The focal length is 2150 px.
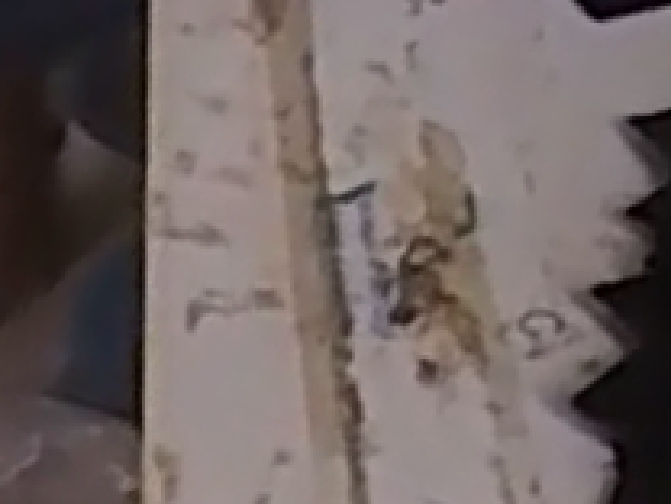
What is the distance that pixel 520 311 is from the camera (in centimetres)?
58.7

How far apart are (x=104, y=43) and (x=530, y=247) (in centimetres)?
82.1

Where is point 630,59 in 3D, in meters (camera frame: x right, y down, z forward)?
(0.096, -0.062, 0.691)

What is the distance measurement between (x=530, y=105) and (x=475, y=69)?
0.093 feet

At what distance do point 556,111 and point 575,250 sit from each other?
7.4cm

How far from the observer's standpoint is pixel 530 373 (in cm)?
56.4

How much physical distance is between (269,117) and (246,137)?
13 mm

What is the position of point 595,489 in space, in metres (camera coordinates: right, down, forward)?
(0.063, 0.057, 0.522)

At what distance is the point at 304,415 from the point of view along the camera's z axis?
548 mm

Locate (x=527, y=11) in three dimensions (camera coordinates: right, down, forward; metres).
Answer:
(0.065, -0.082, 0.725)

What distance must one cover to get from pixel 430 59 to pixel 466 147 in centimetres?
5.6

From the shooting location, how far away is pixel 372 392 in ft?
1.84

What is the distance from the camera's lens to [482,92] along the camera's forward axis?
26.62 inches

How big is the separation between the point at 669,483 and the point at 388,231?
147mm

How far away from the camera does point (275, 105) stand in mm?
674

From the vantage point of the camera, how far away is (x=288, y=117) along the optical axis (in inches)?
26.20

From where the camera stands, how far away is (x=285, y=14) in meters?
0.72

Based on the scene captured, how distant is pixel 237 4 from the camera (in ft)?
2.38
